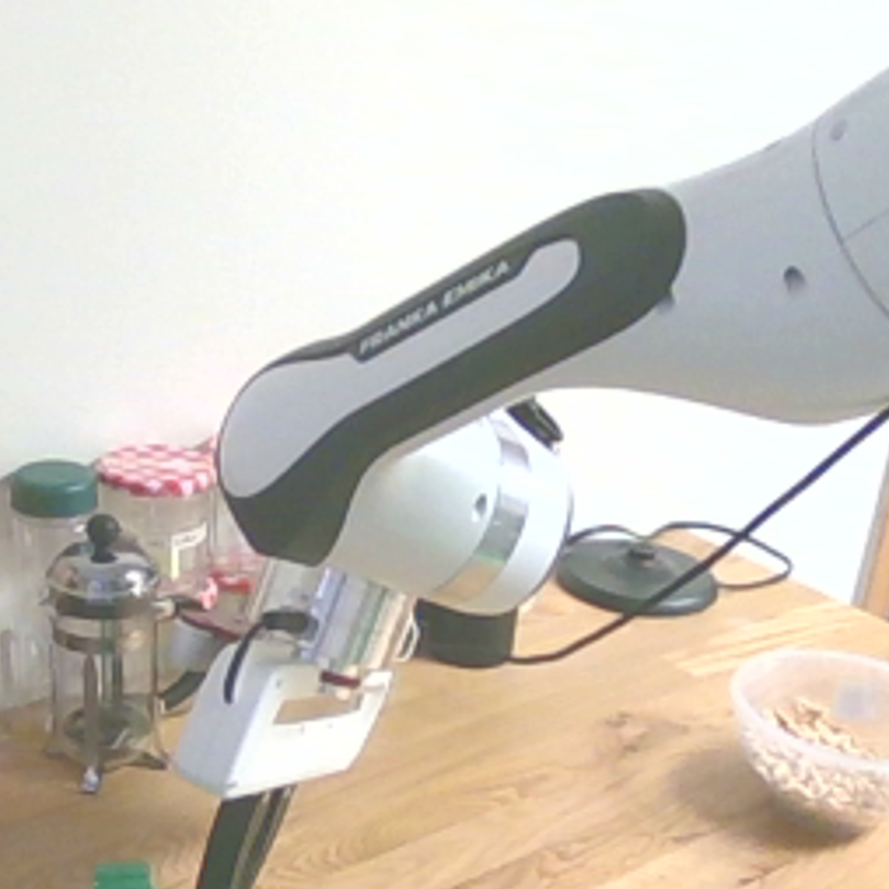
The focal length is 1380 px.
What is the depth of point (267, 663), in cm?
69.3
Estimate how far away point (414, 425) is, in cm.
56.9
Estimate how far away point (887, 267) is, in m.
0.465
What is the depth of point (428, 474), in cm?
62.6
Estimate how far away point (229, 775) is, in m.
0.691
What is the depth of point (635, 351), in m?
0.513
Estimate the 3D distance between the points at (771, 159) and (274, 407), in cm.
23.1
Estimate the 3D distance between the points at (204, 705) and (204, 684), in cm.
1.1
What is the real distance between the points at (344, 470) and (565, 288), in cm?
12.9
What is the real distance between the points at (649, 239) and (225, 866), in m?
0.426
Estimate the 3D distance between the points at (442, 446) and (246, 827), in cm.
25.4
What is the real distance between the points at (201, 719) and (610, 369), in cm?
28.3
